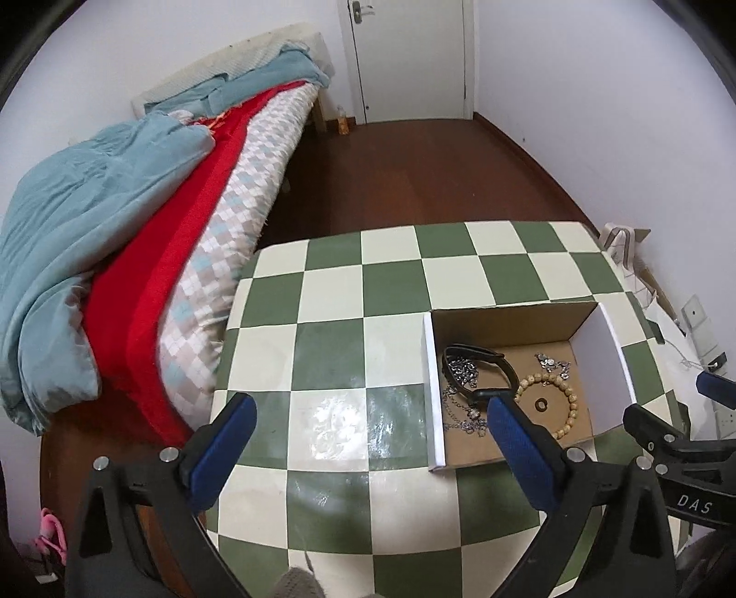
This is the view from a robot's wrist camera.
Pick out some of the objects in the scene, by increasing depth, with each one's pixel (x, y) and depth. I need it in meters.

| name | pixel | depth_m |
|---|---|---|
| white cardboard box | [605, 379] | 0.188 |
| black wristband | [473, 398] | 0.215 |
| beige bead bracelet | [526, 382] | 0.232 |
| silver chain necklace | [549, 365] | 0.243 |
| silver chain necklace | [463, 370] | 0.250 |
| red blanket | [134, 372] | 0.259 |
| orange bottle | [343, 129] | 1.691 |

